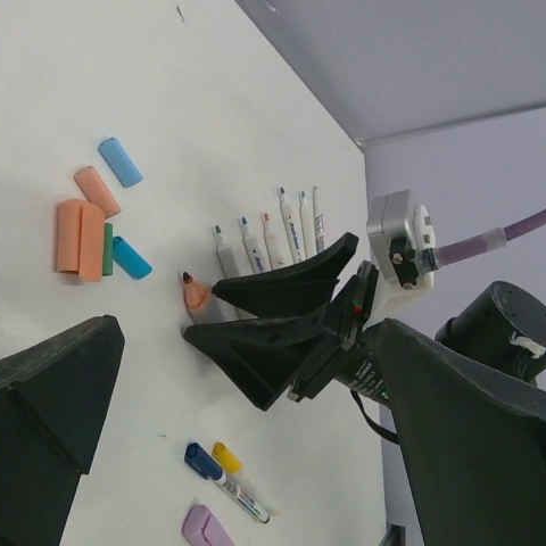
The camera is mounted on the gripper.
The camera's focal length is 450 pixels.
the blue cap at pixel x=197, y=457 or the white pen at pixel x=291, y=226 nearest fingertips - the blue cap
